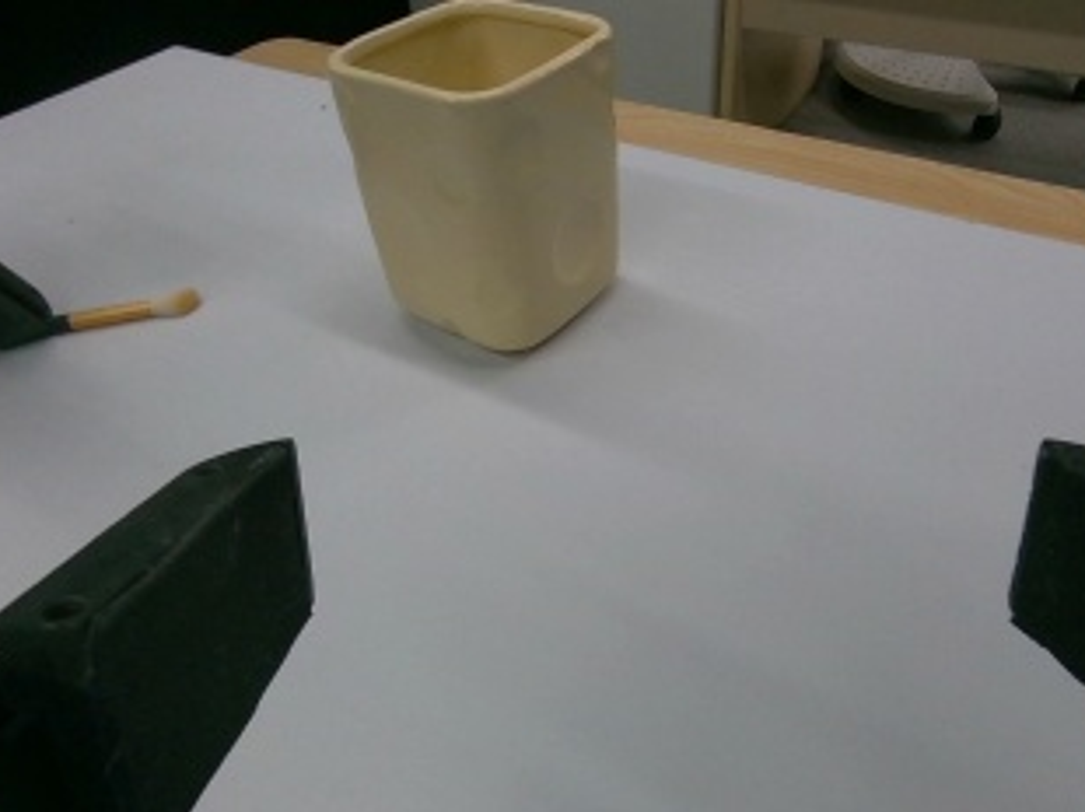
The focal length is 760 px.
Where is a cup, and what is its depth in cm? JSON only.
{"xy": [484, 166], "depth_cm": 24.5}
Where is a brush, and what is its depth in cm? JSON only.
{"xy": [113, 316], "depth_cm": 34.0}
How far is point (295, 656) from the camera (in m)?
0.22
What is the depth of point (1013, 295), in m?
0.32
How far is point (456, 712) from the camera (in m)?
0.20
